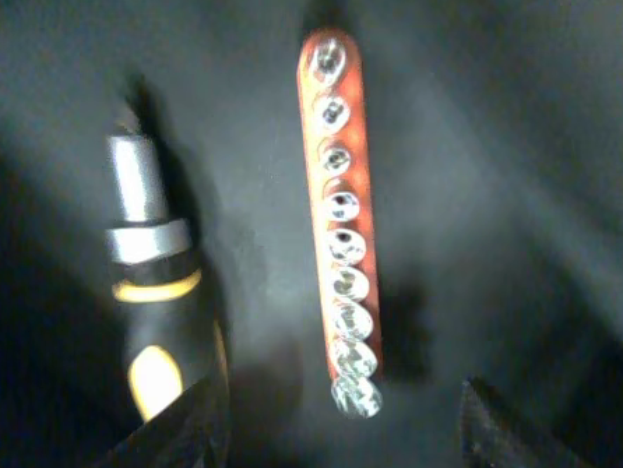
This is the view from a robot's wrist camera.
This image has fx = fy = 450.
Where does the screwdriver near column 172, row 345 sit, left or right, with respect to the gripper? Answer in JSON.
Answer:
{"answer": "left"}
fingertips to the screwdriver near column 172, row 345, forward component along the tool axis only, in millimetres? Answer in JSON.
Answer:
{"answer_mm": 52}
